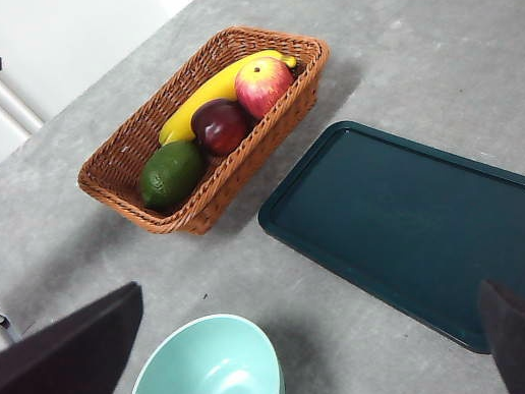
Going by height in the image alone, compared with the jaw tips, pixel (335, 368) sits lower.
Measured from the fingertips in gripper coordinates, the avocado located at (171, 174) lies 15 centimeters left, 10 centimeters down and 36 centimeters forward.
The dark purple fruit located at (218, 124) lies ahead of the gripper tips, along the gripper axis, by 40 centimeters.
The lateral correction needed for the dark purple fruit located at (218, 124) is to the left.
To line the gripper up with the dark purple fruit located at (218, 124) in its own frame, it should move 10 centimeters left and 5 centimeters down.
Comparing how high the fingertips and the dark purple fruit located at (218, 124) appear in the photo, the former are lower.
